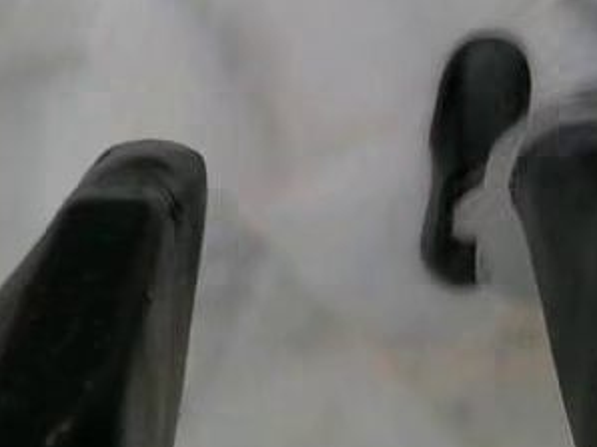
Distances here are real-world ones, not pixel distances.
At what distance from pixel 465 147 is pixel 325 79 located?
0.116 metres

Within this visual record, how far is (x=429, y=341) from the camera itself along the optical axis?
649mm

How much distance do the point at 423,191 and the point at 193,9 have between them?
0.734 ft

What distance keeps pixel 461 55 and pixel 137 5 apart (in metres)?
0.248

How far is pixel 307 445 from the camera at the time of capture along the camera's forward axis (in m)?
0.672

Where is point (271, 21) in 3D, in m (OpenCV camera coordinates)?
(-0.021, -0.153, 0.604)

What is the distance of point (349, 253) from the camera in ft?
2.094

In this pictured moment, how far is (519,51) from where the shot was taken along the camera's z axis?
0.596 metres

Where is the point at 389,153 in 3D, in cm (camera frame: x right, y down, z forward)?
(6.9, -5.4, 62.0)

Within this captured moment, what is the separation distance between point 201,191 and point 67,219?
2.7cm

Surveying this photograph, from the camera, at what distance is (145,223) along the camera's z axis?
0.243 feet

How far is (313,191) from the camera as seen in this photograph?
2.066 feet

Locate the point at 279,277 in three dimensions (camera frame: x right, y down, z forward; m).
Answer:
(-0.015, 0.041, 0.644)

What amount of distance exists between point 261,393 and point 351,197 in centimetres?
17.2

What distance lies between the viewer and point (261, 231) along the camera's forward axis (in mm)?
638

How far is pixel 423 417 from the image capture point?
2.173 ft

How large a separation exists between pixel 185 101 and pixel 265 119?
0.063 m

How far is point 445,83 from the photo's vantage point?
23.72 inches
